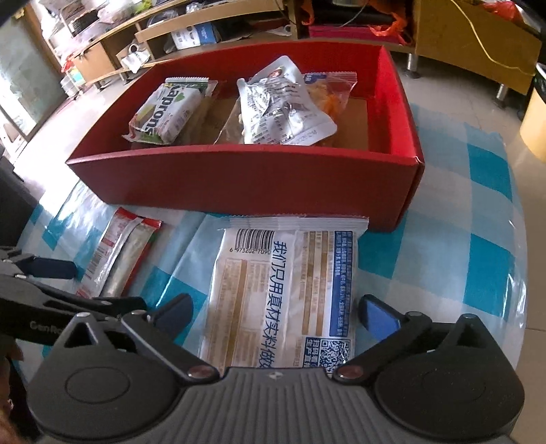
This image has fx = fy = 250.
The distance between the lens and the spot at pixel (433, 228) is 6 inches.
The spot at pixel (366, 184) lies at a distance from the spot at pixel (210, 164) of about 4 inches.
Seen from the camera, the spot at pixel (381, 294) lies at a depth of 6 inches.
